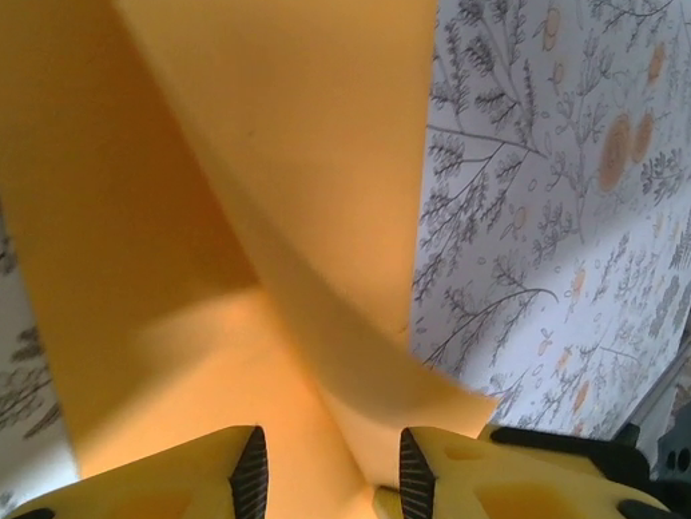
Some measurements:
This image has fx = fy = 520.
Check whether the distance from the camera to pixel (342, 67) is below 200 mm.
yes
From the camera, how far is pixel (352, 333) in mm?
Pixel (352, 333) sits about 137 mm away.
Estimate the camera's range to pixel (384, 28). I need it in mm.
Roughly 121 mm from the viewpoint.
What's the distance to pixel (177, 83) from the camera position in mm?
It's 89 mm away.
